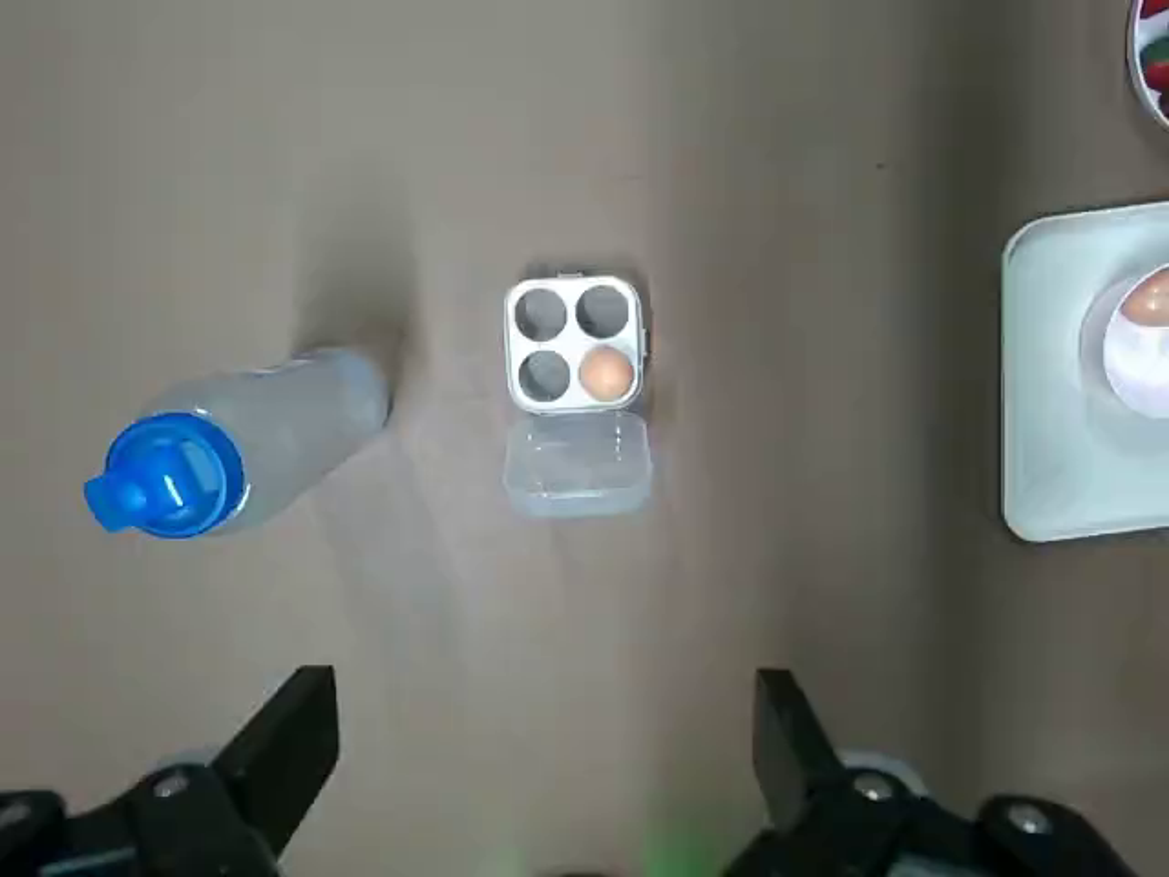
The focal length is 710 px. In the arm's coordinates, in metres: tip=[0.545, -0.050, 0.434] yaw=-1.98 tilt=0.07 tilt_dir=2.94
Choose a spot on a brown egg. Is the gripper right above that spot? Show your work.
Brown egg: at (607, 369)
Going straight down, the gripper lands at: (578, 413)
Offset right in the picture ≈ 0.023 m
Offset up in the picture ≈ 0.035 m
Picture right, in the arm's axes = (cos(yaw), sin(yaw)) = (cos(-1.98), sin(-1.98)) = (-0.398, -0.917)
Picture up, in the arm's axes = (-sin(yaw), cos(yaw)) = (0.917, -0.398)
Move = offset right · picture right + offset up · picture up = 0.023 · (-0.398, -0.917) + 0.035 · (0.917, -0.398) = (0.023, -0.035) m
Goal = tip + move = (0.545, -0.050) + (0.023, -0.035) = (0.568, -0.085) m
Distance to move = √(0.023² + (-0.035)²) = 0.042 m
Lined up (within 0.02 m)? 0.042 ≥ 0.02, so no
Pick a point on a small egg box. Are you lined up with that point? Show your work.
Small egg box: at (558, 318)
Going straight down, the gripper lands at: (578, 413)
Offset right in the picture ≈ -0.015 m
Offset up in the picture ≈ 0.072 m
Picture right, in the arm's axes = (cos(yaw), sin(yaw)) = (cos(-1.98), sin(-1.98)) = (-0.398, -0.917)
Picture up, in the arm's axes = (-sin(yaw), cos(yaw)) = (0.917, -0.398)
Move = offset right · picture right + offset up · picture up = -0.015 · (-0.398, -0.917) + 0.072 · (0.917, -0.398) = (0.072, -0.015) m
Goal = tip + move = (0.545, -0.050) + (0.072, -0.015) = (0.617, -0.065) m
Distance to move = √(0.072² + (-0.015)²) = 0.074 m
Lined up (within 0.02 m)? 0.074 ≥ 0.02, so no
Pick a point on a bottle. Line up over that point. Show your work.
Bottle: at (225, 448)
Going straight down, the gripper lands at: (578, 413)
Offset right in the picture ≈ -0.174 m
Offset up in the picture ≈ 0.013 m, ignoring height (the point only appears below the landing spot because of the viewpoint)
Picture right, in the arm's axes = (cos(yaw), sin(yaw)) = (cos(-1.98), sin(-1.98)) = (-0.398, -0.917)
Picture up, in the arm's axes = (-sin(yaw), cos(yaw)) = (0.917, -0.398)
Move = offset right · picture right + offset up · picture up = -0.174 · (-0.398, -0.917) + 0.013 · (0.917, -0.398) = (0.081, 0.154) m
Goal = tip + move = (0.545, -0.050) + (0.081, 0.154) = (0.626, 0.104) m
Distance to move = √(0.081² + 0.154²) = 0.174 m
Lined up already (within 0.02 m)? 0.174 ≥ 0.02, so no
